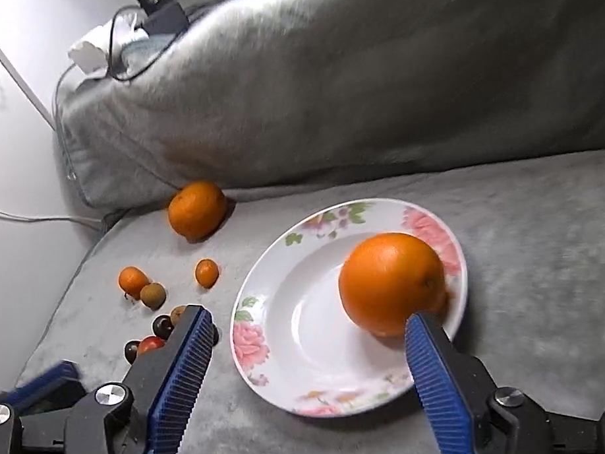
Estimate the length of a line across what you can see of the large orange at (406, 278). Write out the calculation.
True size ≈ 6.8 cm
Edges: (342, 307), (444, 263)
Size in pixels = √((444 − 342)² + (307 − 263)²) = 111 px
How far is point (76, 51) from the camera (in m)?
0.47
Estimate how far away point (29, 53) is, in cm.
50.7
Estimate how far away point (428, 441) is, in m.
0.20
